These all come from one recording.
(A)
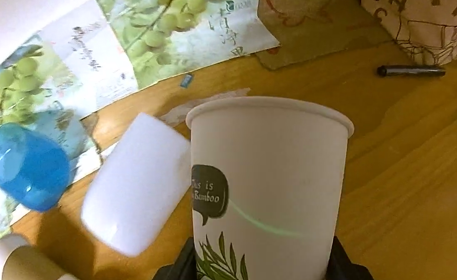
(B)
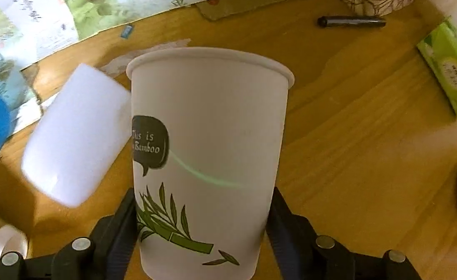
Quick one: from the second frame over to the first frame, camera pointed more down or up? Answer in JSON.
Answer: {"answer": "up"}
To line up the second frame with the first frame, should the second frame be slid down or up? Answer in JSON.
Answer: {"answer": "down"}
